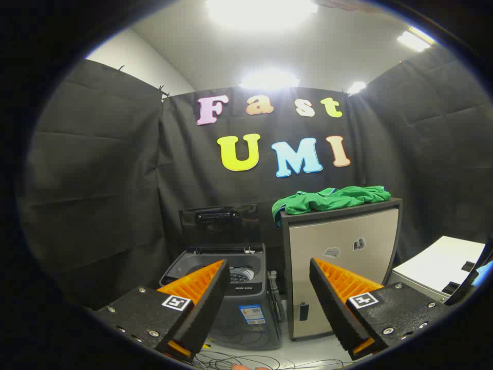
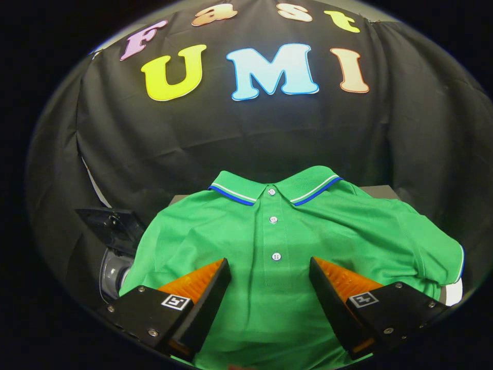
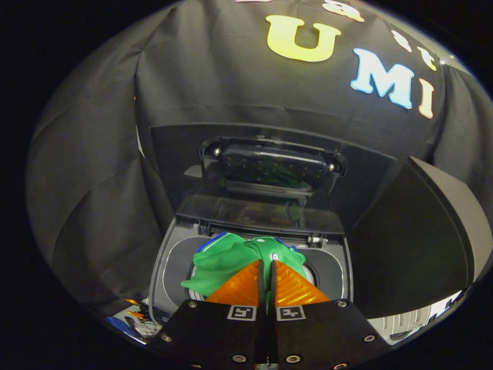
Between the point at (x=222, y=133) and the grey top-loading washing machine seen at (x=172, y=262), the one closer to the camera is the point at (x=222, y=133).
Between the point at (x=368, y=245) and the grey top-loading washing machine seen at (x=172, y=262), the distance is four hundred twenty millimetres.
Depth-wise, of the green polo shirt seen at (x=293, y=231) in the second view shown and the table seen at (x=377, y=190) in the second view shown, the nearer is the green polo shirt.
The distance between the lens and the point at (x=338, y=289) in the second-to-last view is seventy-seven millimetres.
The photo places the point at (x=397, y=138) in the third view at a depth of five hundred seventy-one millimetres.
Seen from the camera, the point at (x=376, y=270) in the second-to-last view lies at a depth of one hundred three millimetres.
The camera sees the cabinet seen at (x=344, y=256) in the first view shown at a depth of three hundred ninety-four millimetres.
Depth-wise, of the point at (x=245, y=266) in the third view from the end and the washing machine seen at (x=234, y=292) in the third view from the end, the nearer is the washing machine seen at (x=234, y=292) in the third view from the end.
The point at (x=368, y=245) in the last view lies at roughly two hundred eighty-four millimetres from the camera.
